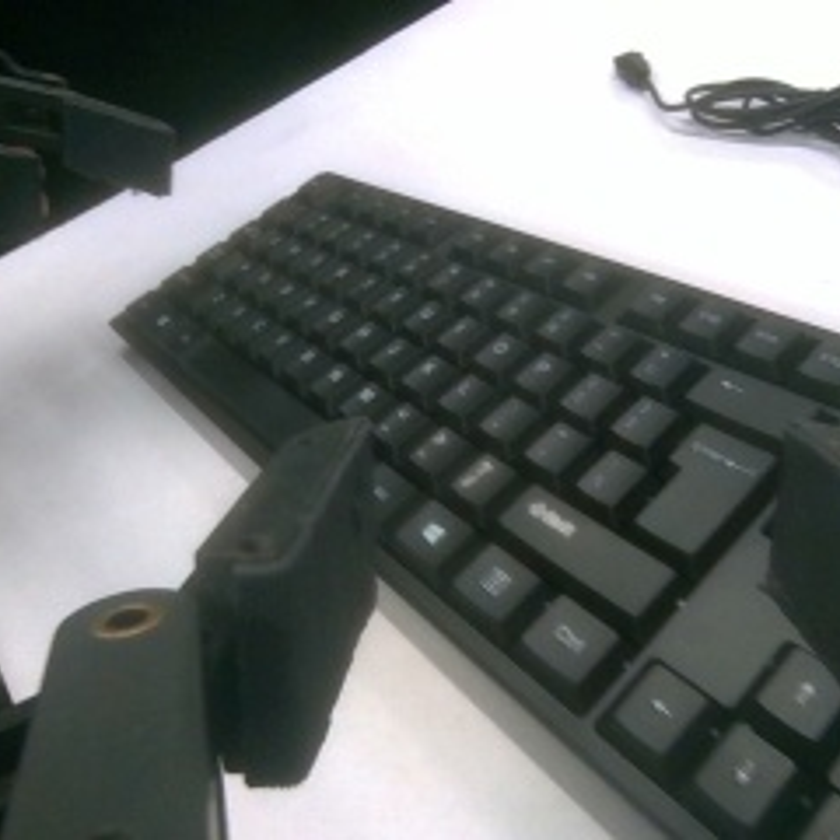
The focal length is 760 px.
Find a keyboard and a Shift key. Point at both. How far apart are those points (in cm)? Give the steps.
Keyboard: at (582, 393), depth ≈ 20.7 cm
Shift key: at (582, 551), depth ≈ 17.4 cm
Gap in the image plane ≈ 3.7 cm
Depth gap = 20.7 − 17.4 = 3.3 cm
Straight-line distance = √(gap in the image plane² + depth gap²) = √(3.7² + 3.3²) = 5.0 cm
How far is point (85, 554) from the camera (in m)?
0.249
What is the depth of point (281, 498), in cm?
7.9
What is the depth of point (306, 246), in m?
0.324
